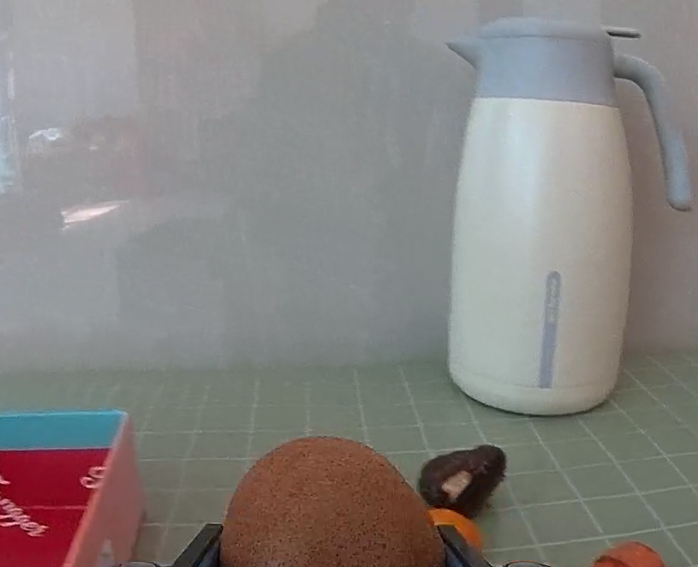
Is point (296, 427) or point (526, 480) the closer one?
point (526, 480)

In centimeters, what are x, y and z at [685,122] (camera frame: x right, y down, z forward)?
(28.3, -14.6, 47.9)

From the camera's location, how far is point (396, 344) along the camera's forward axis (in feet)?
1.677

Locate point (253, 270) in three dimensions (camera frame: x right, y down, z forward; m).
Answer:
(-0.073, -0.011, 0.494)

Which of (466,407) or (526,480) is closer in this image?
(526,480)

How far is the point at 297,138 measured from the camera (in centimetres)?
47.5

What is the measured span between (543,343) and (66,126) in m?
0.386

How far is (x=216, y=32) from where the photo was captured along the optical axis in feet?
1.487

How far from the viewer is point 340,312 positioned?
504 mm

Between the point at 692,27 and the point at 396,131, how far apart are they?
27.8cm

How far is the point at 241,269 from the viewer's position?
0.494m

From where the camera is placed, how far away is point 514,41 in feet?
1.200

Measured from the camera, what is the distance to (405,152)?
0.481 metres

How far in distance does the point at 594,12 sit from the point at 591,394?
0.302m

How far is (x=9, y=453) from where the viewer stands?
0.289 meters

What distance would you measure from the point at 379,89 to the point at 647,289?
0.906 ft

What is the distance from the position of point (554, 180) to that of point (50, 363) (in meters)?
0.419

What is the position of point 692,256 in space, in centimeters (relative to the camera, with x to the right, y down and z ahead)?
(29.9, -3.3, 50.4)

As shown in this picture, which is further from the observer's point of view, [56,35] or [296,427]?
[56,35]

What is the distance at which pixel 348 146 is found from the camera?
0.477m

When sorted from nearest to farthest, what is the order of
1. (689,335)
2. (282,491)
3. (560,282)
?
(282,491), (560,282), (689,335)

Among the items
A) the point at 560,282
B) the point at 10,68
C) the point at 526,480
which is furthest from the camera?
the point at 10,68

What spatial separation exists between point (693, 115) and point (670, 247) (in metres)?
0.118
